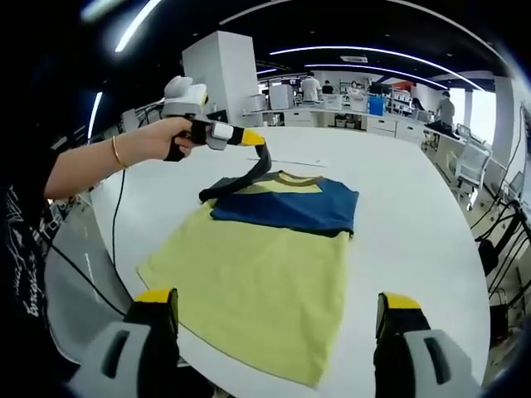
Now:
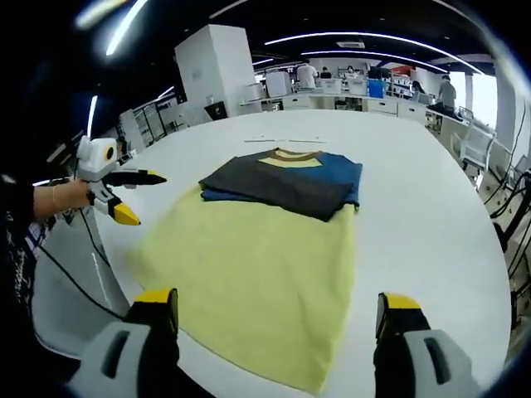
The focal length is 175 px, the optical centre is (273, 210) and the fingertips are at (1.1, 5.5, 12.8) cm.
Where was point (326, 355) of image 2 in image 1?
[323, 357]
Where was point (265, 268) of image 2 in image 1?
[270, 282]
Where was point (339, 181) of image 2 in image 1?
[337, 207]
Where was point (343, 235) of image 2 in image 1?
[338, 259]
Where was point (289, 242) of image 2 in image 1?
[291, 261]
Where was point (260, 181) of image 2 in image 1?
[264, 204]
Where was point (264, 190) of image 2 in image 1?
[268, 213]
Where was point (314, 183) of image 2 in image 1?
[314, 209]
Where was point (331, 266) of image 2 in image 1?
[326, 283]
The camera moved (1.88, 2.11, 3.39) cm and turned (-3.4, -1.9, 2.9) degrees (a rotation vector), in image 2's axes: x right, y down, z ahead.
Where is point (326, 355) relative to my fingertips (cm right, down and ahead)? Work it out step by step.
In image 1: (323, 357)
Lens distortion: too large to triangulate
Depth by eye ≈ 11.0 cm
Right of the camera ≈ 4.7 cm
Down from the camera ≈ 12.9 cm
Offset = (right, down, depth) − fingertips = (4.7, 12.9, 11.0) − (1.1, 5.5, 12.8) = (3.6, 7.4, -1.8) cm
Between the fingers? no
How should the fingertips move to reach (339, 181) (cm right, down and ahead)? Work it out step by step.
In image 1: (337, 207)
Lens distortion: too large to triangulate
Depth by eye ≈ 29.1 cm
Right of the camera ≈ 11.7 cm
Down from the camera ≈ -5.2 cm
Offset = (right, down, depth) − fingertips = (11.7, -5.2, 29.1) − (1.1, 5.5, 12.8) = (10.6, -10.7, 16.3) cm
Between the fingers? no
